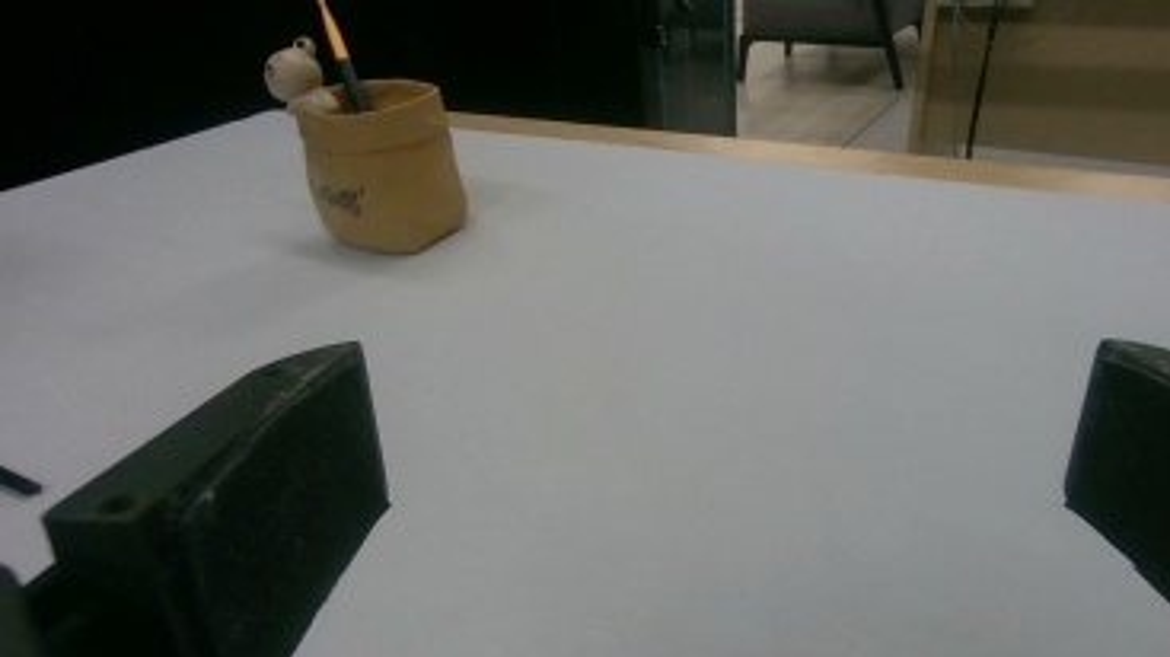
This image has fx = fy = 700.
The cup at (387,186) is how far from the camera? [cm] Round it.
36 cm
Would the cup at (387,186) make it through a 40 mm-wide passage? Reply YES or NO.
NO
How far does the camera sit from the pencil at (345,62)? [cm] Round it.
38 cm
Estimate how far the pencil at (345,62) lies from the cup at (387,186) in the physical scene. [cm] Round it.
8 cm
